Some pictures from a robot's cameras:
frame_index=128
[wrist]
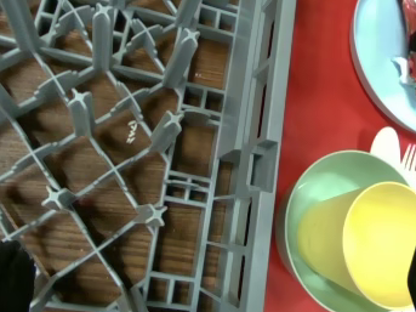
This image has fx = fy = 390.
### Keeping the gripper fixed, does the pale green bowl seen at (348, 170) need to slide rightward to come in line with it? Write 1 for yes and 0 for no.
0

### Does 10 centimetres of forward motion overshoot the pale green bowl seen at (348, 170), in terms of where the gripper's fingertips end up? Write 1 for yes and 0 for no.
0

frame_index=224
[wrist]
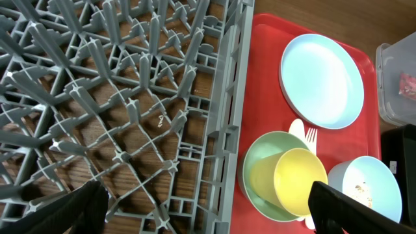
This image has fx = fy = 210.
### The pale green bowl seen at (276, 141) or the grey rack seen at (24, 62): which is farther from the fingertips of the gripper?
grey rack

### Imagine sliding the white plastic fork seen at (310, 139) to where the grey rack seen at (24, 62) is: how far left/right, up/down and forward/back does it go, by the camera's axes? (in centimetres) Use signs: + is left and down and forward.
(40, -10, -10)

